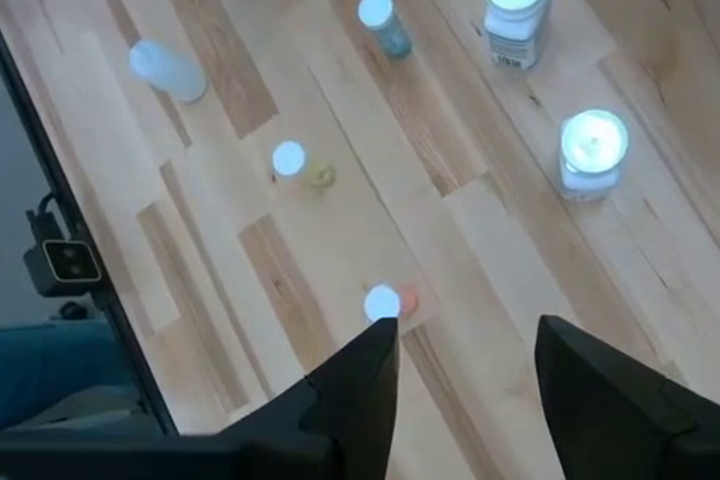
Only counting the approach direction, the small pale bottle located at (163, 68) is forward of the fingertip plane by 13.6 in.
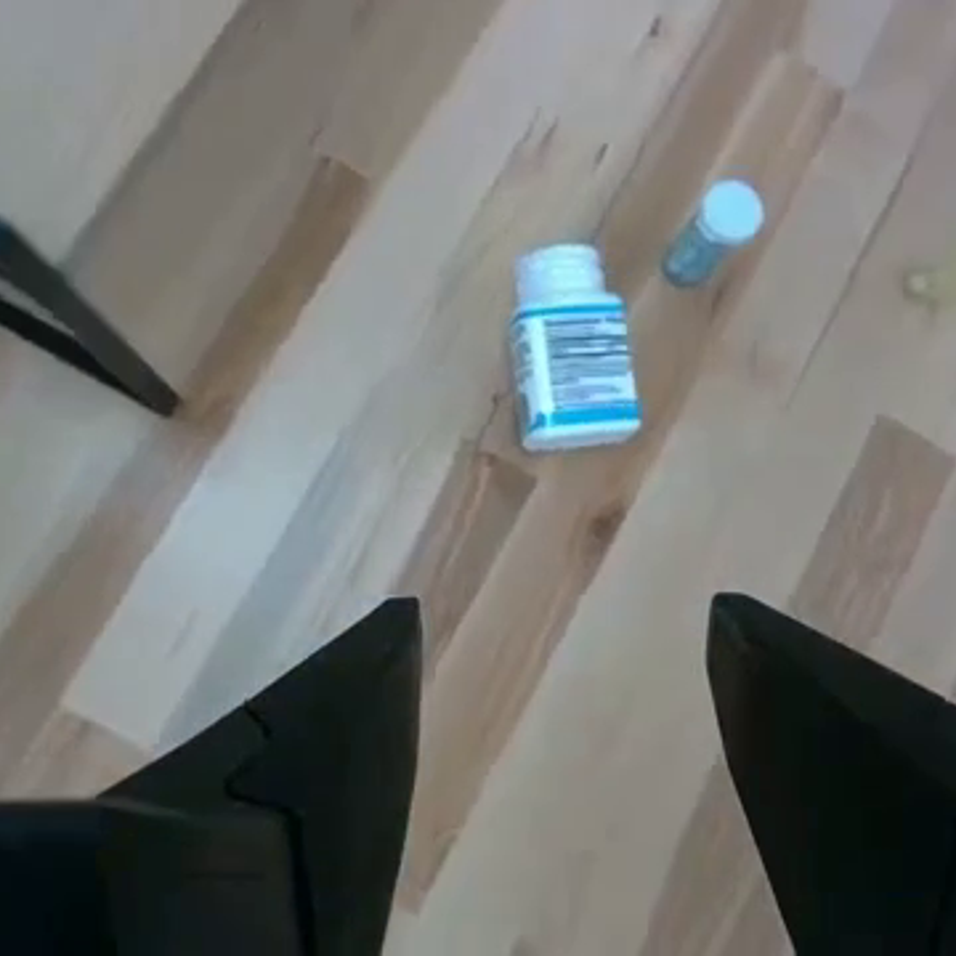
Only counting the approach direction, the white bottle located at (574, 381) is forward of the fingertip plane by 10.4 in.
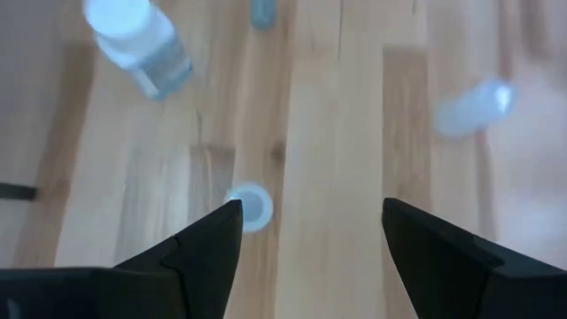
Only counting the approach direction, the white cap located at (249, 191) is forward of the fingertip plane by 5.0 in.
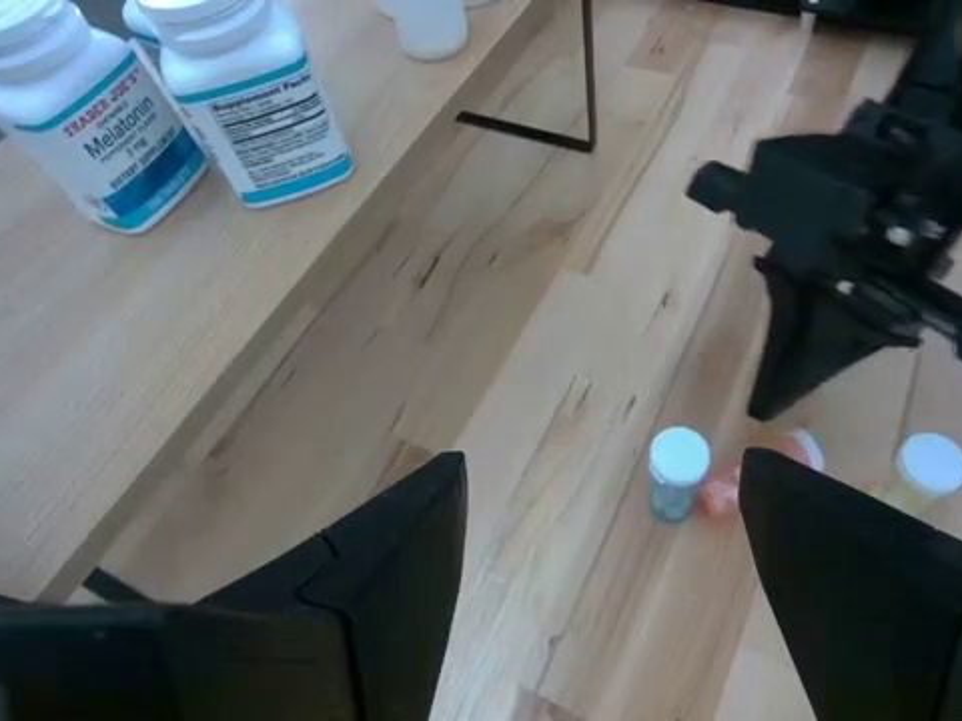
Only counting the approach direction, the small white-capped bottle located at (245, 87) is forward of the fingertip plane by 5.8 in.
